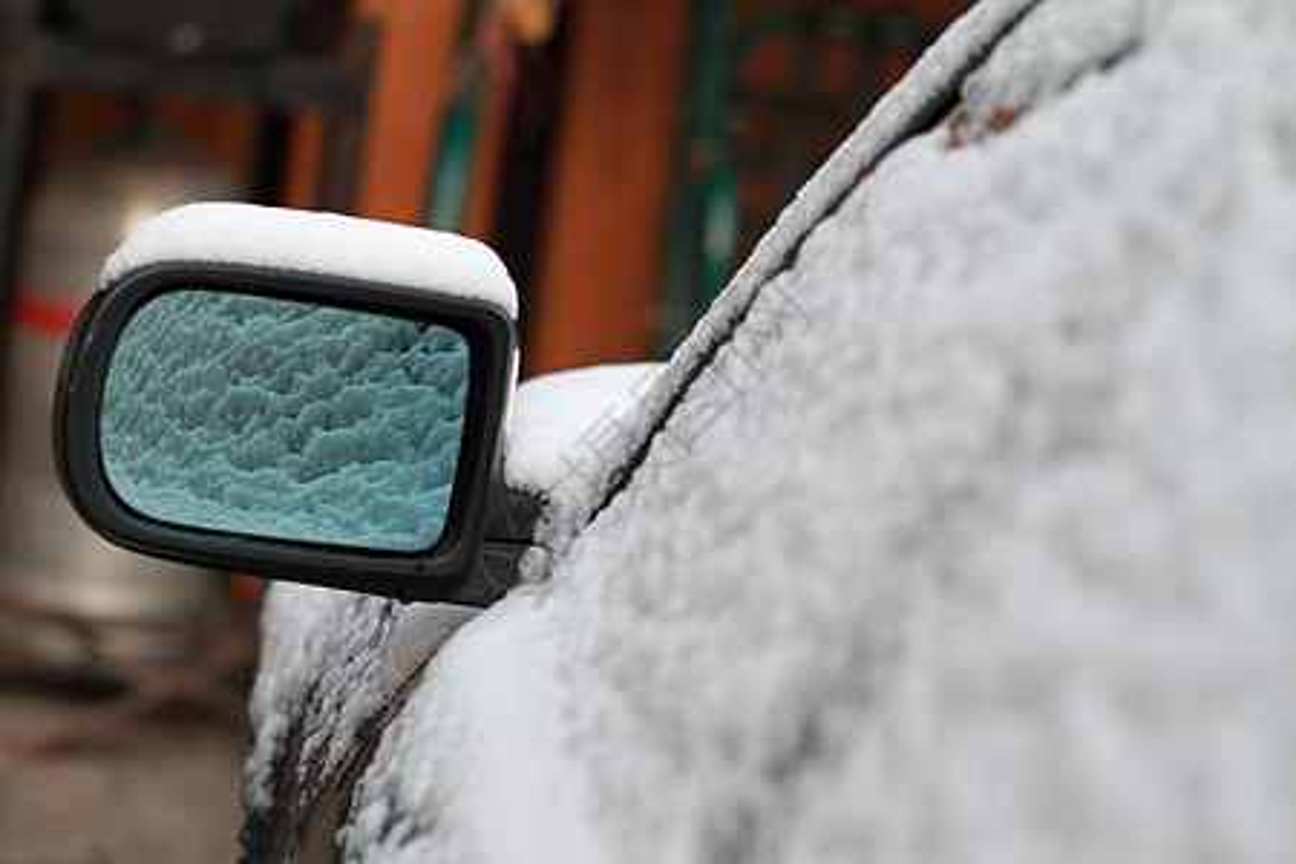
### Check if the mirror mounting arm is closer to camera than the point at column 1268, row 511. Yes or no?
no

### Check if the point at column 707, row 540 is closer to camera than the mirror glass at column 286, row 419. Yes or no?
yes

### Check if the car side mirror is closer to camera than the point at column 718, row 658. Yes or no?
no

### Find out if the point at column 1009, row 171 is farther than 50 centimeters from the camera
Yes or no?
yes

